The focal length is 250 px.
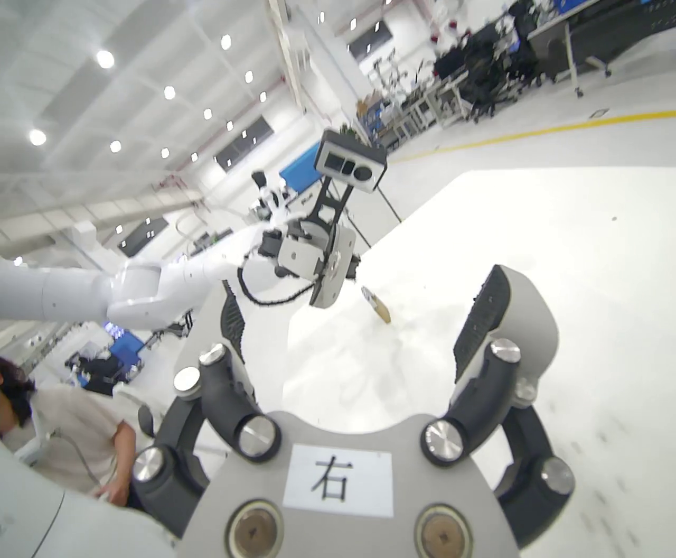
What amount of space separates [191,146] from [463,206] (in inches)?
244.87

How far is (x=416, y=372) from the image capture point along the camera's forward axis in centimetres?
28.5

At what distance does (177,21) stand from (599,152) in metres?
4.355

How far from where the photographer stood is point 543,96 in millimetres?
2707

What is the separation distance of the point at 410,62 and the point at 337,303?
678.4 cm

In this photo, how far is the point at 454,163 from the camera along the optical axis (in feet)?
9.738

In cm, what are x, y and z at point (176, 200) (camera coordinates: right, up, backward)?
(-347.4, 145.4, -524.9)

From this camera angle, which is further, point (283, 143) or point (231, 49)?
point (283, 143)

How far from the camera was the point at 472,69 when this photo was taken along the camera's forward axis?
3.424 metres

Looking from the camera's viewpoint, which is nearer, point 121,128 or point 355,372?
point 355,372

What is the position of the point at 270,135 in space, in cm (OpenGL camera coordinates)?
(-148.7, 291.6, -544.3)

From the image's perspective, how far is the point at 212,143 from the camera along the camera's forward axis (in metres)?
5.312

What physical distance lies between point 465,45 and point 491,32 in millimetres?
372

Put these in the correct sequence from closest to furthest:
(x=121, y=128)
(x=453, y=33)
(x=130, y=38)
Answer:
(x=130, y=38), (x=121, y=128), (x=453, y=33)

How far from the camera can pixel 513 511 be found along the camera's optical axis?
5.1cm

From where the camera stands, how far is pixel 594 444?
144mm

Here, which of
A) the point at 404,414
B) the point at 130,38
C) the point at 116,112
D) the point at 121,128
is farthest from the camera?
the point at 121,128

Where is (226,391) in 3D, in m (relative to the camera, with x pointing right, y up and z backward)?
(-0.031, -0.034, -0.069)

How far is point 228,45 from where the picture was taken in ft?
11.984

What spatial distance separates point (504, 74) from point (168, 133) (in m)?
5.525

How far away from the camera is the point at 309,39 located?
4.004m

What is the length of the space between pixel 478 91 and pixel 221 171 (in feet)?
16.534
